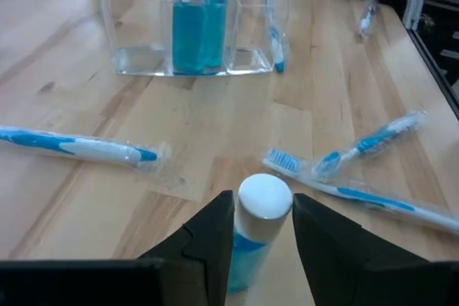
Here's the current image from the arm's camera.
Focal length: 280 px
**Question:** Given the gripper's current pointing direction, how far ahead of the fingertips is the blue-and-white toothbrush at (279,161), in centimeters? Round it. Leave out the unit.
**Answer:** 12

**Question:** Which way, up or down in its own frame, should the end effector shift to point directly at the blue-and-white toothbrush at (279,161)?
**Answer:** down

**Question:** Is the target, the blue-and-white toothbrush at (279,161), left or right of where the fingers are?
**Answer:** right

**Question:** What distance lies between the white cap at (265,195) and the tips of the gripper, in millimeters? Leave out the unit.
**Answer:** 3

